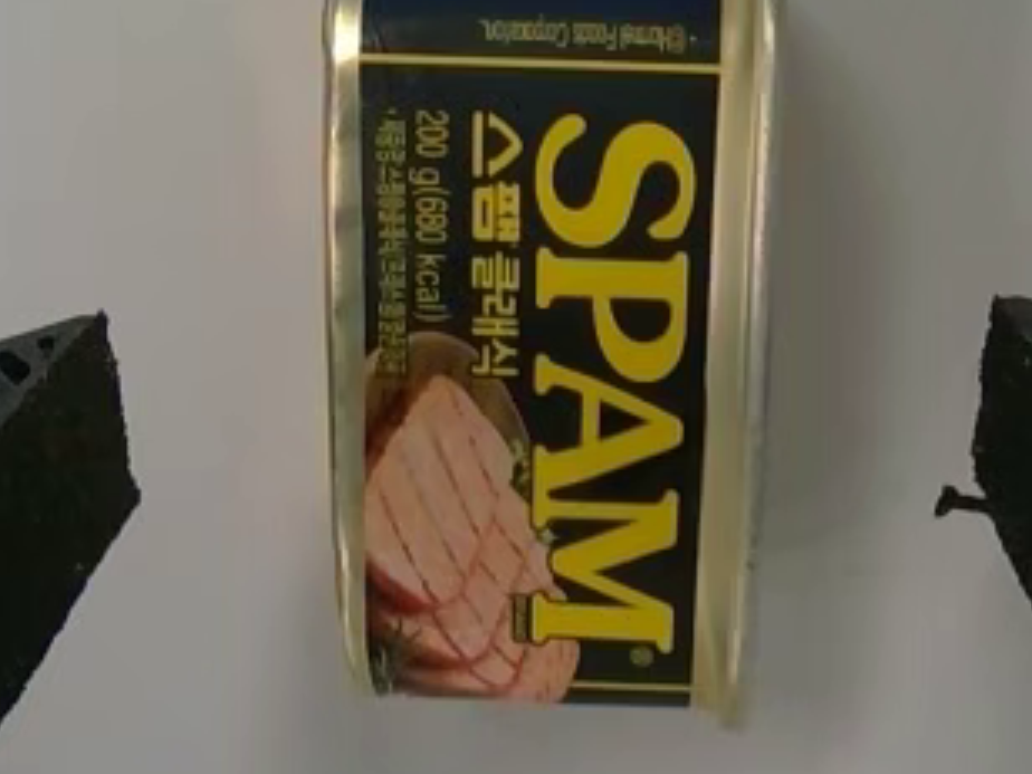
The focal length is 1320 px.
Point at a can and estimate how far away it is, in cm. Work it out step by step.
Location: (624, 125)
Edge pixels: (326, 321), (762, 321)
Apparent size = 762 - 326 = 436 px
Actual size ≈ 5.1 cm
Distance from the camera = focal length × actual size / apparent size = 1320 × 5.1 / 436 = 15.4 cm
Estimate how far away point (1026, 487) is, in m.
0.112
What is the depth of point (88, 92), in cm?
19.6
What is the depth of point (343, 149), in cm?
14.9
